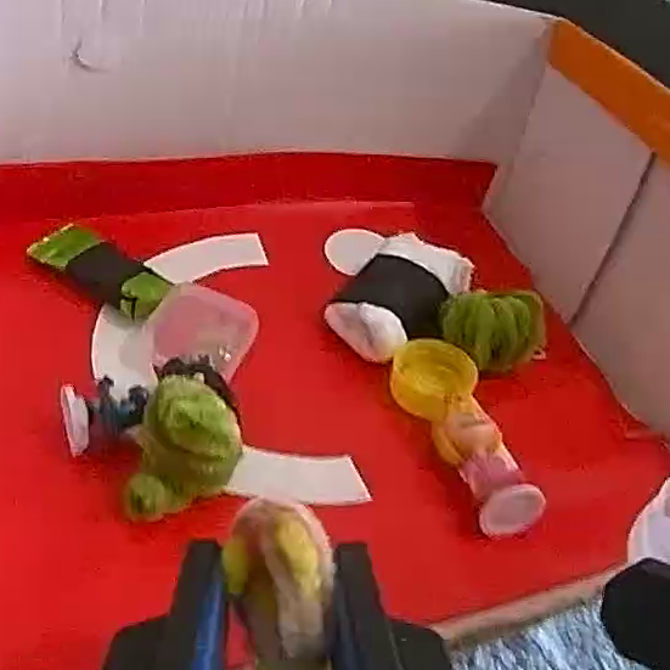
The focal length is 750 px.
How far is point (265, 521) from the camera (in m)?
0.113
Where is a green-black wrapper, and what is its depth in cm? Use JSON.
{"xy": [94, 269], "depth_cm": 26.5}
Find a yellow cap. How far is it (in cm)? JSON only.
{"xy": [434, 378], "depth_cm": 25.9}
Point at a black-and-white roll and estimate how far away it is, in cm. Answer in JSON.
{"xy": [398, 293], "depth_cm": 27.5}
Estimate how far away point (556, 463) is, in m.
0.245
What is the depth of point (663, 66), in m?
0.818
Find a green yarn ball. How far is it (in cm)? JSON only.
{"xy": [501, 330], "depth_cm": 26.2}
